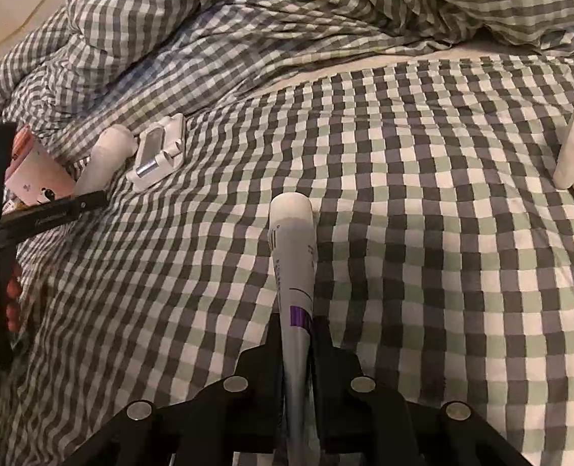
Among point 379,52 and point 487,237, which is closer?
point 487,237

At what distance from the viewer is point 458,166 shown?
0.155 metres

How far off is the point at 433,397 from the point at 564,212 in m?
0.115

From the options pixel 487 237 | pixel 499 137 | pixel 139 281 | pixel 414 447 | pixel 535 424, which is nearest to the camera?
pixel 414 447

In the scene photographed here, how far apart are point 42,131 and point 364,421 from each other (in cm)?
60.0

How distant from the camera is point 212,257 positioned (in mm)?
186

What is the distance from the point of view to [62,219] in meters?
0.209

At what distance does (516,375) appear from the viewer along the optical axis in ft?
0.287

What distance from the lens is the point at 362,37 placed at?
0.278 meters

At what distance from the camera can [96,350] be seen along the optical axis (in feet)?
0.584

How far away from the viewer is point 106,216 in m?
0.282

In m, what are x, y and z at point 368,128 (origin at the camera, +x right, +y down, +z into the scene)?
(0.055, -0.071, 0.199)

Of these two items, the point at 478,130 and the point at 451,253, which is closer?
the point at 451,253

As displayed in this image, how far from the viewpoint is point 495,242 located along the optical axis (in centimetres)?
12.3

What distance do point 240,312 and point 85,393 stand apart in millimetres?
133

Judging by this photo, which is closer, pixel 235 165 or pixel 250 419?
pixel 250 419

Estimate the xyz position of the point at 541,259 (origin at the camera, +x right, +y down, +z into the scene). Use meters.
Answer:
(0.116, 0.011, 0.108)

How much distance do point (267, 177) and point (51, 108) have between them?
15.78 inches

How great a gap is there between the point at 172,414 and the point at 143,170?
0.852 ft

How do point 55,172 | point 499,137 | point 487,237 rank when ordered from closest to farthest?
1. point 487,237
2. point 499,137
3. point 55,172

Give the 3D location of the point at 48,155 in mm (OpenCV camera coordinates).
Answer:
(-349, -116, 349)

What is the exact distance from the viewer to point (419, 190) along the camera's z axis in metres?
0.157

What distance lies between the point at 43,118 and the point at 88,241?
29.6cm
